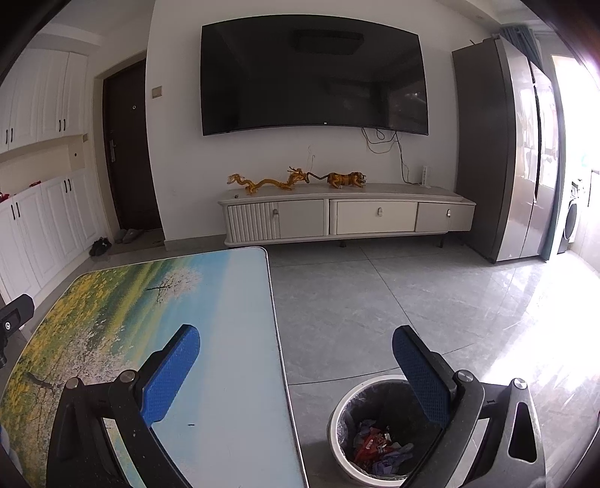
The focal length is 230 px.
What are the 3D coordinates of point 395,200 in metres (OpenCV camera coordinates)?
(0.617, -0.380, 1.309)

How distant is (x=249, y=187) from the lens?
1.342 metres

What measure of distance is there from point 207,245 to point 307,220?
2.604 ft

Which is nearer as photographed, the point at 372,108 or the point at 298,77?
the point at 298,77

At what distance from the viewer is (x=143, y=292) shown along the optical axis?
1.261 ft

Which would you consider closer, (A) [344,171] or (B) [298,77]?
(B) [298,77]

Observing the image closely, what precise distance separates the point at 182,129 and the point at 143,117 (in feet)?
3.274

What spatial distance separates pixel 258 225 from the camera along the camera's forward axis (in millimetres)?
1324

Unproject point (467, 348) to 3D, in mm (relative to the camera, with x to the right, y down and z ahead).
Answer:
(715, 360, 715)

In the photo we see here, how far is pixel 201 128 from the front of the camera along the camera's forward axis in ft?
4.115

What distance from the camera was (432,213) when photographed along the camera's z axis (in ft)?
4.444

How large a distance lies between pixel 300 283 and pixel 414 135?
1.374 m

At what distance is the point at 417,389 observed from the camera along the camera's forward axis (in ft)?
0.246

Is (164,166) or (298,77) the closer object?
(298,77)

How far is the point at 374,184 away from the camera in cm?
150.8

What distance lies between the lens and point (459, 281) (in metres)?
1.124

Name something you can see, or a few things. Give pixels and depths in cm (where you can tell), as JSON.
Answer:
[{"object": "white TV cabinet", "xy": [345, 218], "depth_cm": 135.4}, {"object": "round white trash bin", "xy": [339, 413], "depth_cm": 35.7}, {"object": "tall grey fridge", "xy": [506, 161]}]

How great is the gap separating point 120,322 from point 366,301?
98.3cm
